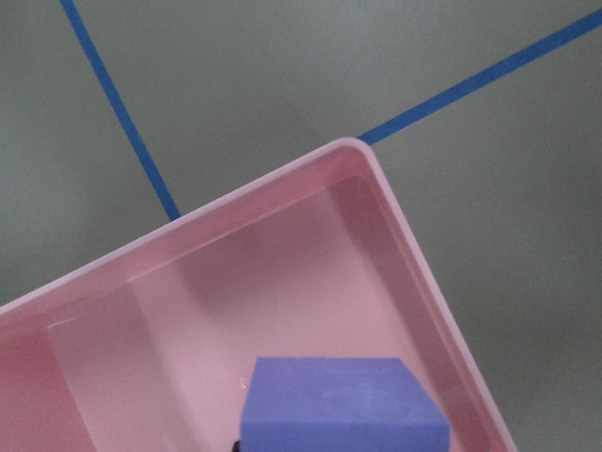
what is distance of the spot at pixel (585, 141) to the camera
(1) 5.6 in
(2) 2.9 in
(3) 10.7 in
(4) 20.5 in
3
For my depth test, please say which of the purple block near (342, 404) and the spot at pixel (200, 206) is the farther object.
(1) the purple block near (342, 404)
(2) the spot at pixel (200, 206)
2
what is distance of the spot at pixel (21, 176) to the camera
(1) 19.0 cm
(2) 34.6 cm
2
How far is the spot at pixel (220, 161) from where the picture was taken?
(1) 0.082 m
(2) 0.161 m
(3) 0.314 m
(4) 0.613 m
3
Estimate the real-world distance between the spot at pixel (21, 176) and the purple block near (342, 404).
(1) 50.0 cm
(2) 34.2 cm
2
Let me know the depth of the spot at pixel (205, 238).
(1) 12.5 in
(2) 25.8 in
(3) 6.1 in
1
